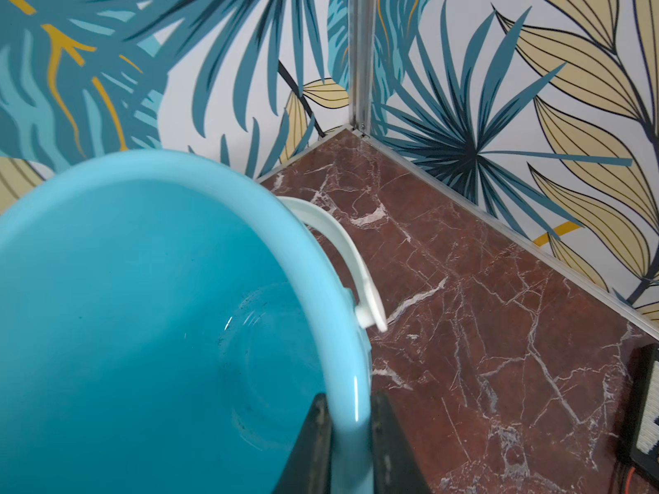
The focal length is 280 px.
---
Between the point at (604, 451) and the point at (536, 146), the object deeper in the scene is the point at (536, 146).
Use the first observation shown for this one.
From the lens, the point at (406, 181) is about 49.9 cm away.
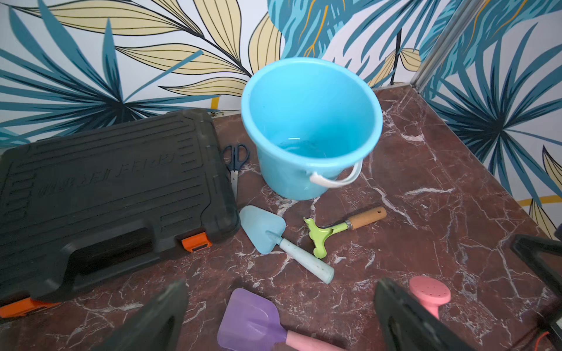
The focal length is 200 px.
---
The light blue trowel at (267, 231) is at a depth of 37.4 cm.
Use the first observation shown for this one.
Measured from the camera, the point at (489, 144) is 43.6 cm away.
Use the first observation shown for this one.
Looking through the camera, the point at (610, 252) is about 38.2 cm away.
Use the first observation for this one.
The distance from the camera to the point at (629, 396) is 30.3 cm.
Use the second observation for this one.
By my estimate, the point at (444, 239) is 40.3 cm from the camera.
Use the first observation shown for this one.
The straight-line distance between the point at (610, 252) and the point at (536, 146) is 18.8 cm.
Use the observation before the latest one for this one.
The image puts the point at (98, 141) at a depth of 35.9 cm.
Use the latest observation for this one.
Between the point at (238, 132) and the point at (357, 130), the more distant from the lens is the point at (238, 132).
